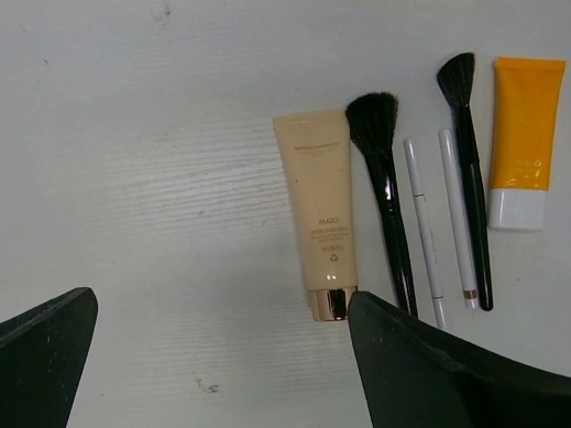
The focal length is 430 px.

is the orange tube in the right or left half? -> Right
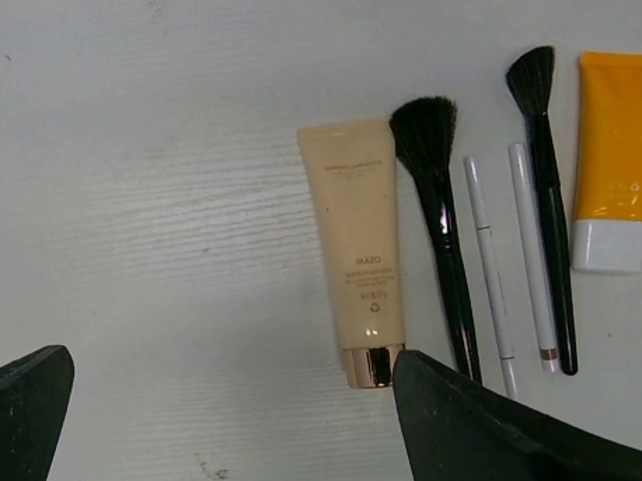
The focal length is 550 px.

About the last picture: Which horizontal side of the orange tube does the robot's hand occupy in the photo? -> Left
